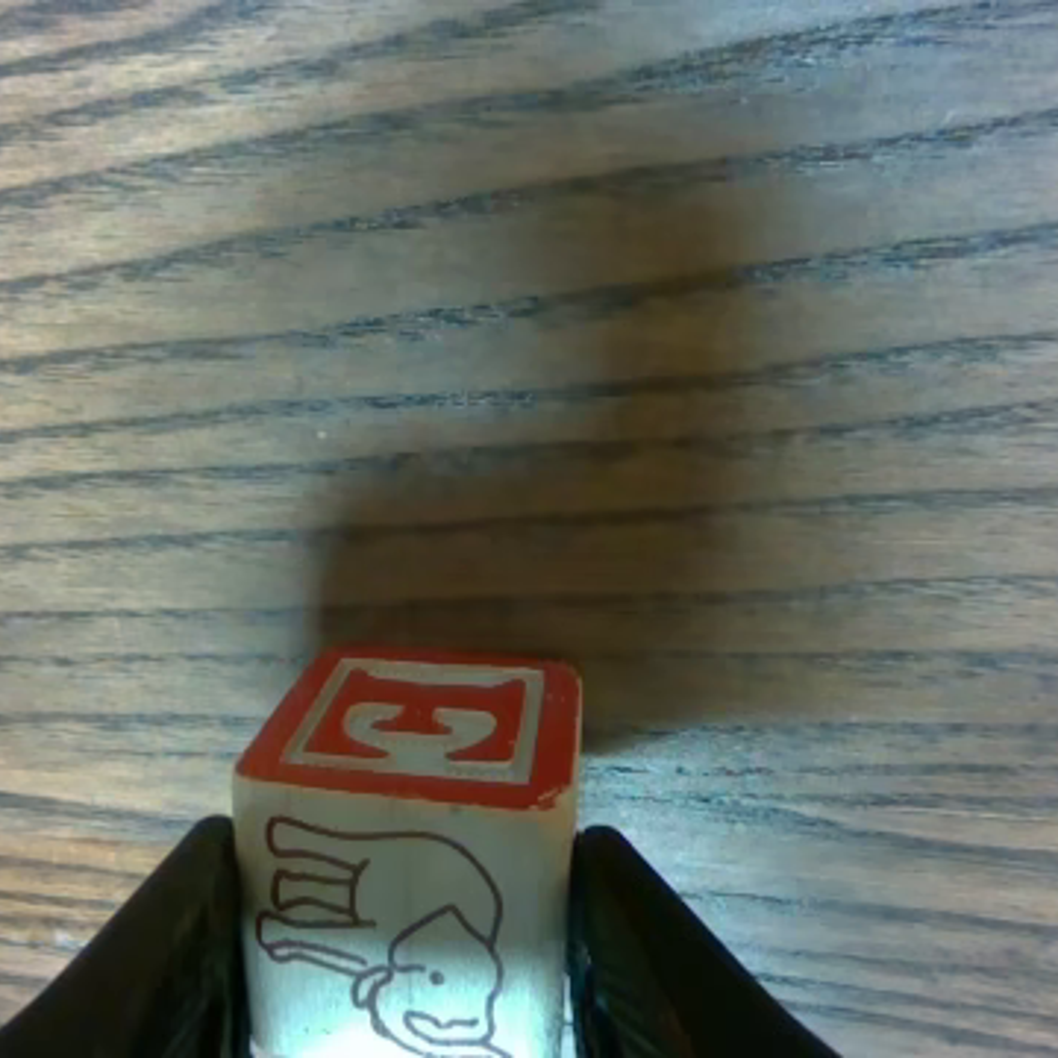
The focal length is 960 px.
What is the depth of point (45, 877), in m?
0.129
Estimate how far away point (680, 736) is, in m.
0.106
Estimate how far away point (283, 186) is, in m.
0.096
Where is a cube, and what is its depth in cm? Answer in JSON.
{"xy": [407, 762], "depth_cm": 8.5}
